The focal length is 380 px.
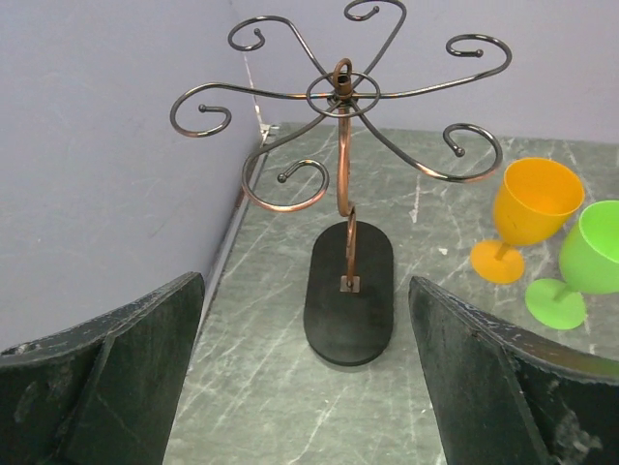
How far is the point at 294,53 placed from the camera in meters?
0.650

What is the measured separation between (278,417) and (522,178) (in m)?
0.415

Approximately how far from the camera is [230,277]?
0.576m

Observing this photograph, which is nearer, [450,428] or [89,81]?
[450,428]

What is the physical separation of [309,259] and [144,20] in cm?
36.5

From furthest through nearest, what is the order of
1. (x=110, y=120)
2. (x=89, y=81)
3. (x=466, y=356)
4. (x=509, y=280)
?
(x=509, y=280)
(x=110, y=120)
(x=89, y=81)
(x=466, y=356)

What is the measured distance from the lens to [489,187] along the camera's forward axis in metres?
0.631

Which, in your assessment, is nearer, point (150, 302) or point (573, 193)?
point (150, 302)

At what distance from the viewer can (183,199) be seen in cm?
51.0

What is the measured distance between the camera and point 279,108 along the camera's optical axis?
75.3 cm

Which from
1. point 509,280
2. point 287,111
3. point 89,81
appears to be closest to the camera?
point 89,81

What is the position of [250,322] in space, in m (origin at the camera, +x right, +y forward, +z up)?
(-0.081, 0.531, -0.122)

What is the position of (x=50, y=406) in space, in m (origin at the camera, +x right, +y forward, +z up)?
(-0.045, 0.065, -0.030)

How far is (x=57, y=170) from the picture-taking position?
1.014 feet

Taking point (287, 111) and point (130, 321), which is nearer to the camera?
point (130, 321)

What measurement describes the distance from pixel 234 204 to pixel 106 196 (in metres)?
0.326

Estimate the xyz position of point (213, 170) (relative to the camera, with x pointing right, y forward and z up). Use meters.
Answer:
(-0.148, 0.587, 0.099)

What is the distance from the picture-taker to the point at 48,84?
29.3cm

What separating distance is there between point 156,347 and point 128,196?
33.3cm

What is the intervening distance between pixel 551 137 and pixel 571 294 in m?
0.322

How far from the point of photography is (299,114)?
29.72 inches

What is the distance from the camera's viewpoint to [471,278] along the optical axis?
53.9 cm

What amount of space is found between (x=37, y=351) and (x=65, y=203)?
0.968 ft
